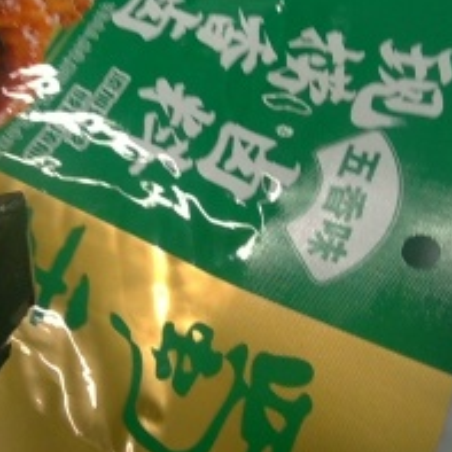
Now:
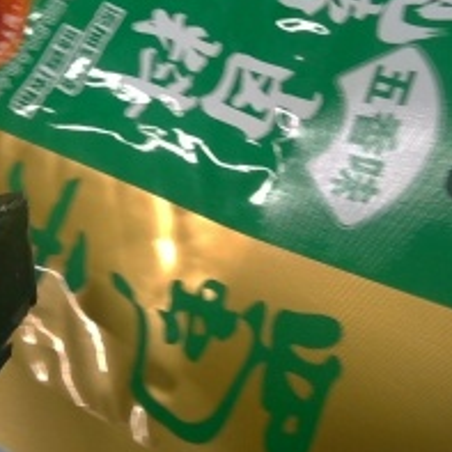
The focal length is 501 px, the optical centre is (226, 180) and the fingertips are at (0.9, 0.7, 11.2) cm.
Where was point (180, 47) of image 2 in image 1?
[179, 113]
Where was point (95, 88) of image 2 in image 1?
[100, 145]
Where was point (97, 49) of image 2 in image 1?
[104, 110]
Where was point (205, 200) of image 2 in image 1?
[197, 251]
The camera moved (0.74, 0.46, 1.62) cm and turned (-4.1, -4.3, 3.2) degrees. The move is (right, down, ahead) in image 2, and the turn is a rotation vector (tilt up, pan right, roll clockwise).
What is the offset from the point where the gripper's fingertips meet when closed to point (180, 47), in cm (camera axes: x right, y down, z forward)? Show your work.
Same point in image 1: (179, 113)
Lens distortion: small
Corrected for the turn = (179, 113) rotated by (4.1, 4.3, -3.2) degrees = (212, 78)
Shift in x = 212 - 180 = 32 px
Pixels from centre = 212 - 226 = -14 px
Depth = (focal length * move right - pixels from centre * move ahead) / shift = (501 * 0.74 - (-14) * 1.62) / 32 = (370.74 - (-22.68)) / 32 = 393.42 / 32 = 12.3 cm
Right of the camera = (x - centre x) * depth / focal length = (180 - 226) * 12.3 / 501 = -1.1 cm
Down from the camera = (y - centre y) * depth / focal length = (47 - 180) * 12.3 / 501 = -3.3 cm
Offset = (right, down, depth) - fingertips = (-1.1, -3.3, 12.3) - (0.9, 0.7, 11.2) = (-2.0, -4.0, 1.1) cm
Would closing now pinch that exact spot? no
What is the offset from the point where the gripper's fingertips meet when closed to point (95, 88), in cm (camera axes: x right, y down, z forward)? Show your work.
Same point in image 1: (100, 145)
Lens distortion: small
Corrected for the turn = (100, 145) rotated by (4.1, 4.3, -3.2) degrees = (136, 116)
Shift in x = 136 - 95 = 41 px
Pixels from centre = 136 - 226 = -90 px
Depth = (focal length * move right - pixels from centre * move ahead) / shift = (501 * 0.74 - (-90) * 1.62) / 41 = (370.74 - (-145.8)) / 41 = 516.54 / 41 = 12.6 cm
Right of the camera = (x - centre x) * depth / focal length = (95 - 226) * 12.6 / 501 = -3.3 cm
Down from the camera = (y - centre y) * depth / focal length = (88 - 180) * 12.6 / 501 = -2.3 cm
Offset = (right, down, depth) - fingertips = (-3.3, -2.3, 12.6) - (0.9, 0.7, 11.2) = (-4.2, -3.0, 1.4) cm
Would closing now pinch that exact spot? no
